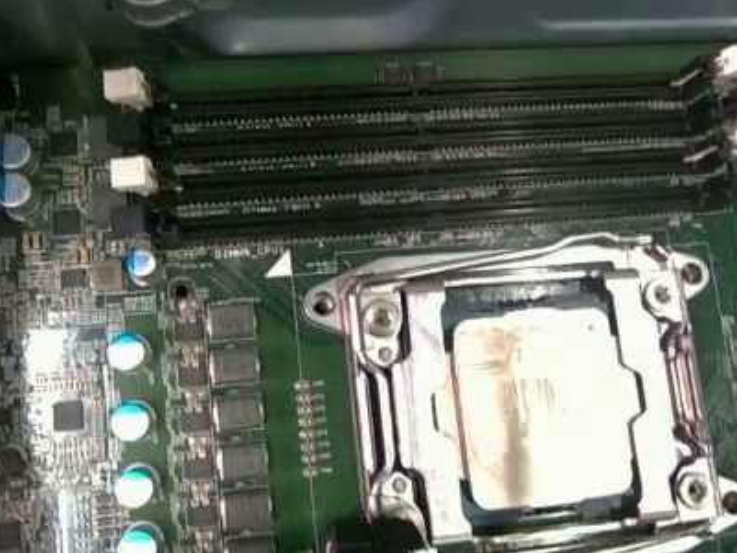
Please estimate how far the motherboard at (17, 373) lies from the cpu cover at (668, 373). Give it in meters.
around 0.150 m

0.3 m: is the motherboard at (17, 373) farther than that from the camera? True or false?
false

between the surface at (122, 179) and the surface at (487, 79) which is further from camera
the surface at (487, 79)

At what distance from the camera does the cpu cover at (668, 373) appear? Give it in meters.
around 0.177 m

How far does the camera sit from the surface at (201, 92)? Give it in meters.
around 0.171 m

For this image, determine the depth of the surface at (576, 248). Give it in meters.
around 0.182 m

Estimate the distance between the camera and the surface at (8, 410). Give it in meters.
around 0.155 m

